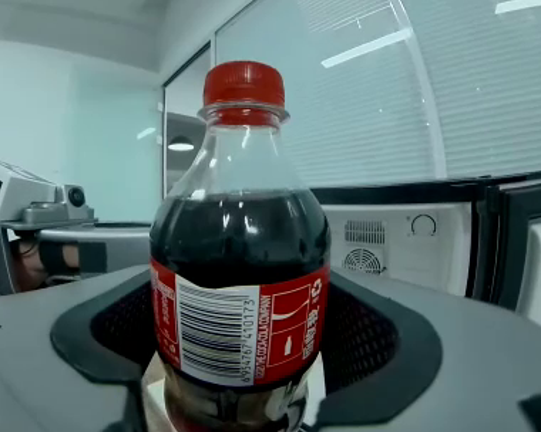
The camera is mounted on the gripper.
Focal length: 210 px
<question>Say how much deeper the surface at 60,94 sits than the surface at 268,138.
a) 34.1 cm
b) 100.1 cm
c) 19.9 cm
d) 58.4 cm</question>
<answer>b</answer>
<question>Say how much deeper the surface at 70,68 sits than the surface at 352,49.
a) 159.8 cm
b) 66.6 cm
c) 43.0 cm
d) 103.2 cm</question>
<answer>c</answer>
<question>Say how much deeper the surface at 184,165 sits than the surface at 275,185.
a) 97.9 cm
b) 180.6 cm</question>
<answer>b</answer>
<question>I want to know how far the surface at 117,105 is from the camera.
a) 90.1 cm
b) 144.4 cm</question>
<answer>b</answer>
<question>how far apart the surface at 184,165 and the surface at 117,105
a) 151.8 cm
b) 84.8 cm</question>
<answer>b</answer>
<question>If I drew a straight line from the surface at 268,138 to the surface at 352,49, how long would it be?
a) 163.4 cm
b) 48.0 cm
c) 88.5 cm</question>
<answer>c</answer>
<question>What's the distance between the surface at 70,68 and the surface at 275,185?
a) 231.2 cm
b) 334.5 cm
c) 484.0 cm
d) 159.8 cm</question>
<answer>a</answer>
